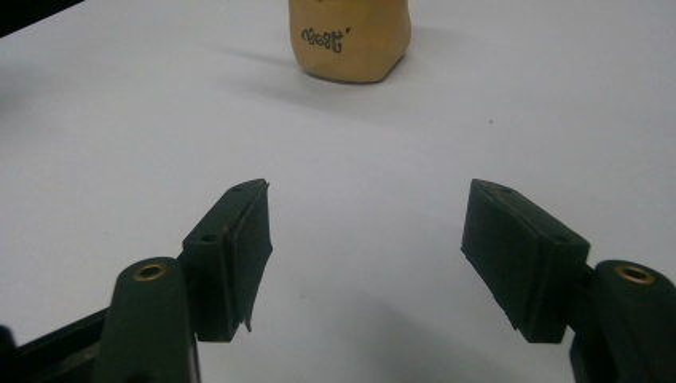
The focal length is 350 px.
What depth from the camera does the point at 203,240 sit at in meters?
0.071

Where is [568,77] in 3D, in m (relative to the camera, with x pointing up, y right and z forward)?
(0.069, 0.140, 0.209)

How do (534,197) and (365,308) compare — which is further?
(534,197)

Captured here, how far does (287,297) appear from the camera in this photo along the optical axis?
0.142m

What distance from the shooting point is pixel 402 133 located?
198 mm

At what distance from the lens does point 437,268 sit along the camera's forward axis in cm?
13.9

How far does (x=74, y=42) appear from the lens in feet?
1.260

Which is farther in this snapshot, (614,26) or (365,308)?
(614,26)

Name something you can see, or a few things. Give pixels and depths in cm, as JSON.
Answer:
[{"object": "cup", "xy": [351, 37], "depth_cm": 21.1}]

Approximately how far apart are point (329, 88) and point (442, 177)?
0.368 ft

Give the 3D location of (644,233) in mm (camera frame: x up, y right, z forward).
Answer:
(-17, 121, 135)

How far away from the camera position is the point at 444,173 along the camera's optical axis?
173mm

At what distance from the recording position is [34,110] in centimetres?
28.8

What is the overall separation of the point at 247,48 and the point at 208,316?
0.933 feet

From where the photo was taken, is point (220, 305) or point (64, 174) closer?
point (220, 305)

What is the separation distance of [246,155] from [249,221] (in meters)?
0.132

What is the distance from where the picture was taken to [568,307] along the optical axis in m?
0.070

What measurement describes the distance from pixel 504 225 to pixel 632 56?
0.214m
